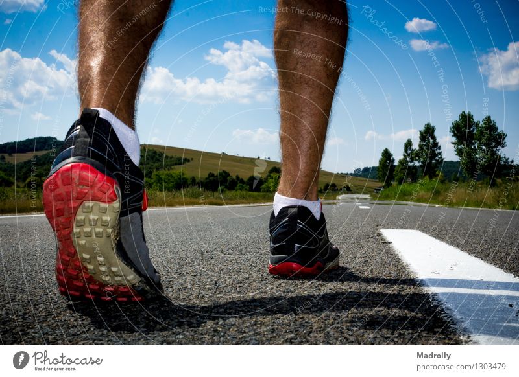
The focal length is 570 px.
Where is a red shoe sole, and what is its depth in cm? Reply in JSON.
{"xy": [63, 222], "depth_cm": 70.6}
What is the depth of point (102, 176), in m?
0.70
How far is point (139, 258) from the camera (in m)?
0.74
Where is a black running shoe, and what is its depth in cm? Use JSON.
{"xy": [98, 216], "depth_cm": 70.3}
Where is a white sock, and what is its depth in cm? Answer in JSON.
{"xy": [123, 135], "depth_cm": 77.2}
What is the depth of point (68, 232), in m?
0.71
